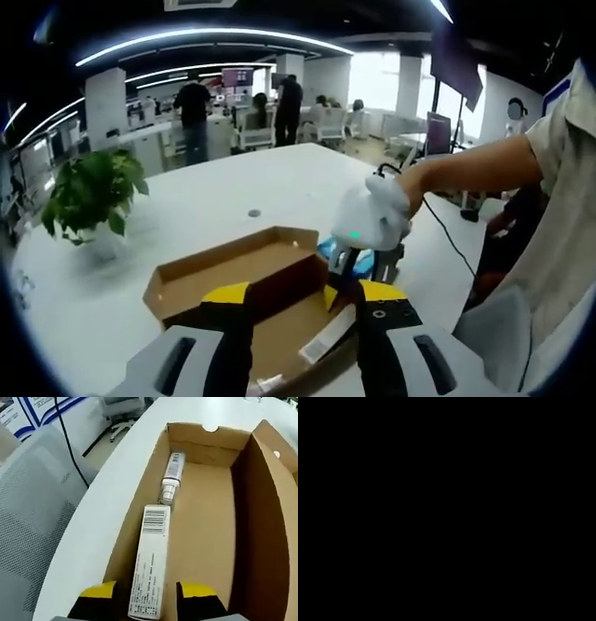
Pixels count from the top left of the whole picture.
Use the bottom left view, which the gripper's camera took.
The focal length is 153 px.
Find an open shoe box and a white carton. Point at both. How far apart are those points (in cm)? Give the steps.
Open shoe box: at (205, 519), depth ≈ 21.5 cm
White carton: at (150, 562), depth ≈ 13.4 cm
Offset across the image ≈ 9.1 cm
Depth offset = 21.5 − 13.4 = 8.1 cm
Distance = √(offset across the image² + depth offset²) = √(9.1² + 8.1²) = 12.2 cm
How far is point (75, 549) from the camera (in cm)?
22.8
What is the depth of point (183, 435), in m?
0.236
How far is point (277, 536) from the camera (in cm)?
11.0
